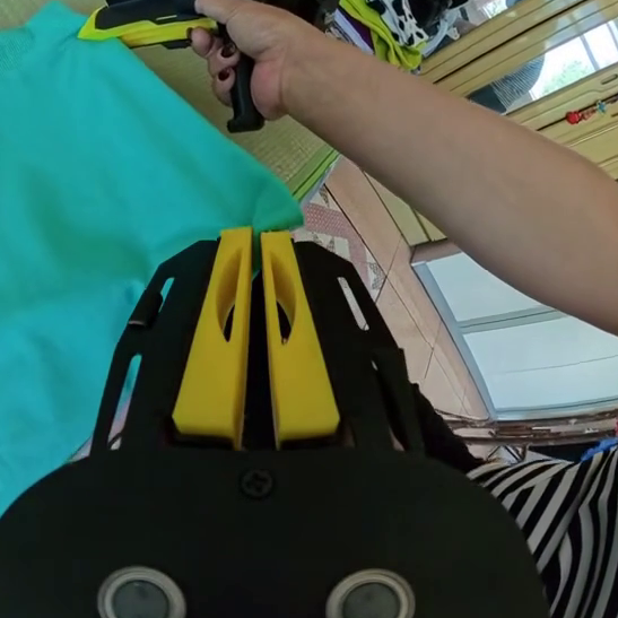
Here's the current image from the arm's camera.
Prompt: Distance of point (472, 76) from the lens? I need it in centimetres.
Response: 125.8 cm or so.

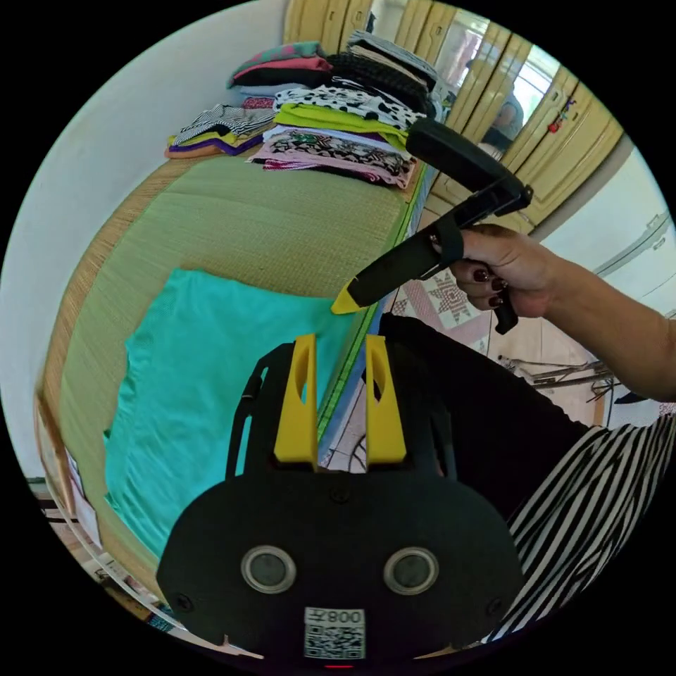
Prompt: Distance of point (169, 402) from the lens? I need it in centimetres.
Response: 42.0 cm or so.

